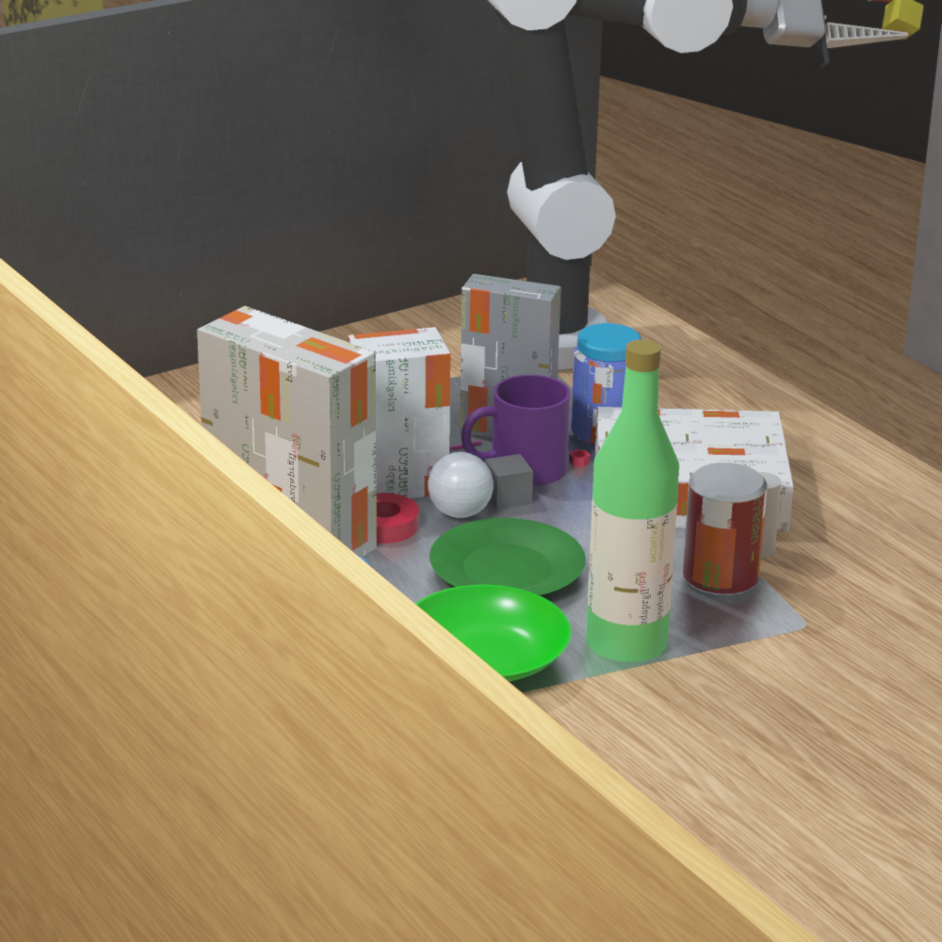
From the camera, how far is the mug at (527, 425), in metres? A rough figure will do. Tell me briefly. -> About 2.5 m from the camera.
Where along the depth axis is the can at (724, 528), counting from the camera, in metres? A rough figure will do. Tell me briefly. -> Estimated at 2.3 m.
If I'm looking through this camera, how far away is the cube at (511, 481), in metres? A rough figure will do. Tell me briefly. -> Somewhere near 2.4 m.
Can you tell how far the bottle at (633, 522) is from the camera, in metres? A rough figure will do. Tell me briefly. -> Approximately 2.1 m.
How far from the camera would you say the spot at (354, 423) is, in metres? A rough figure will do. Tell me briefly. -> Its depth is about 2.3 m.
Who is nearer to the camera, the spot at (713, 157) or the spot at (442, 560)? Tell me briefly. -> It looks like the spot at (442, 560) is nearer.
